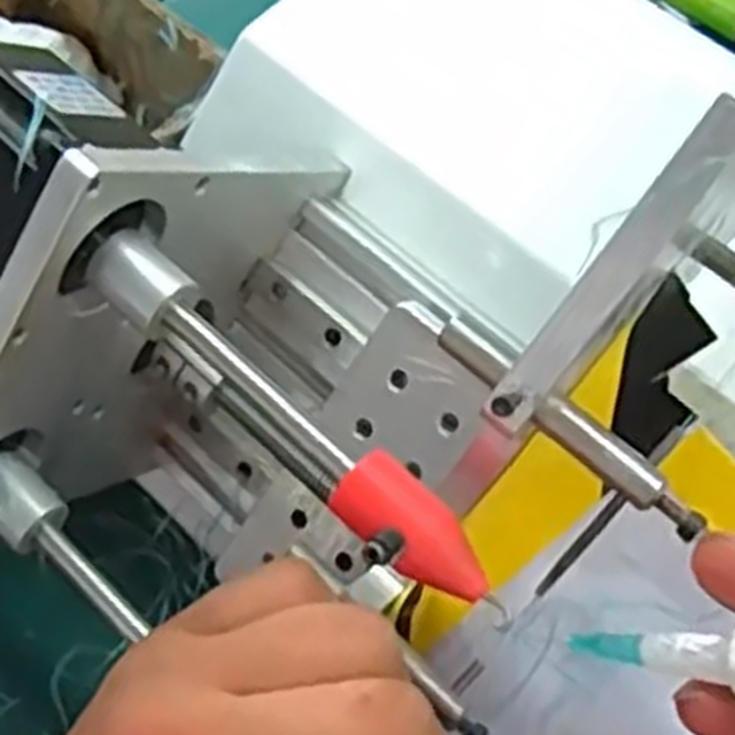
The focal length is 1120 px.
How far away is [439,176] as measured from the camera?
0.376 meters

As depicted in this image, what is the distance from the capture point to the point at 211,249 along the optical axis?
0.345 m

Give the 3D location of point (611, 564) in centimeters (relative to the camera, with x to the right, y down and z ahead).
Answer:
(6.6, 5.4, 32.1)

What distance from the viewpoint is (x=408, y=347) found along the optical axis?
34.3 cm

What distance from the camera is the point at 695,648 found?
0.769 ft

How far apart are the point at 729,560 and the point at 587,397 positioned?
84mm

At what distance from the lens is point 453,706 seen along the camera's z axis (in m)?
0.290

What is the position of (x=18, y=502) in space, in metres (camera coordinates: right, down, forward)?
(-0.101, 0.039, 0.317)

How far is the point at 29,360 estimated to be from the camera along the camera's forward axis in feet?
0.987

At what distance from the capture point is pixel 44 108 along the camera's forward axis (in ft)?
0.915

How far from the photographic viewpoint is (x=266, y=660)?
24.8 centimetres

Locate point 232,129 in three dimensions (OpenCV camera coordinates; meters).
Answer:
(-0.049, -0.087, 0.403)

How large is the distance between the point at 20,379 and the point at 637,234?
0.166 meters

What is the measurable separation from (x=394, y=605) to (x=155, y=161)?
0.438 ft

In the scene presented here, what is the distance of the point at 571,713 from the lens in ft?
1.056

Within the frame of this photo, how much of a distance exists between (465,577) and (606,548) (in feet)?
0.235

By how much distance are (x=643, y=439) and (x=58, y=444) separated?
0.178 m
